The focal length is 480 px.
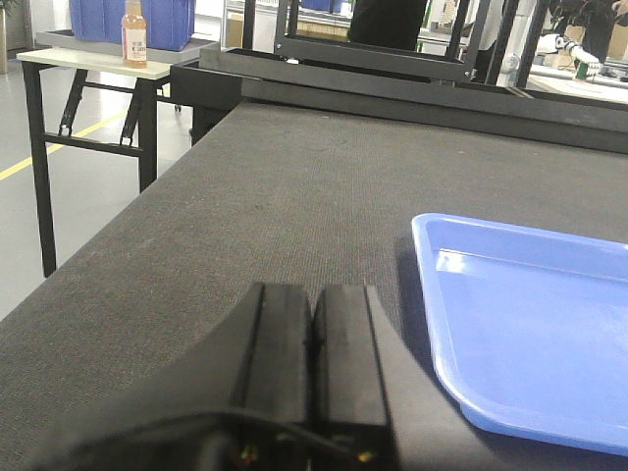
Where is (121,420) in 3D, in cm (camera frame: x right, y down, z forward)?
(-2.3, 2.7, 6.3)

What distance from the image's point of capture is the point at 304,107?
1.04 metres

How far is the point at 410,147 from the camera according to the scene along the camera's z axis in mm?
836

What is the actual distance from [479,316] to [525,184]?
1.260 feet

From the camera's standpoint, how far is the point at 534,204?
25.34 inches

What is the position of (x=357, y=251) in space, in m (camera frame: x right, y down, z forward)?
(0.053, 0.036, 0.463)

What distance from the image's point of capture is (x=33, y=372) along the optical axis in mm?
278

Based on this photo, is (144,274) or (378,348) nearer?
(378,348)

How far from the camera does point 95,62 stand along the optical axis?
146.1 cm

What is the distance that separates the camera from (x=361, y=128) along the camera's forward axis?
93.2 centimetres

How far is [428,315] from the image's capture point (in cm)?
33.2

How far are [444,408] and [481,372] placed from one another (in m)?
0.29

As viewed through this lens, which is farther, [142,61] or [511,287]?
[142,61]

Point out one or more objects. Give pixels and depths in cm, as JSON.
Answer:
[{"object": "small bottle", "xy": [133, 33], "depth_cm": 140.8}, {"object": "blue tray", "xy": [530, 335], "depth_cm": 37.9}, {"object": "side table", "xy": [89, 61], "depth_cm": 147.0}]

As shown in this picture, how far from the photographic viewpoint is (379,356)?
8.7 centimetres

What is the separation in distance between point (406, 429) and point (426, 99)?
3.289 ft

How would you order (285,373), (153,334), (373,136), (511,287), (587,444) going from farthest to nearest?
(373,136)
(511,287)
(153,334)
(587,444)
(285,373)

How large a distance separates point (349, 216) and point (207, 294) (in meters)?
0.22
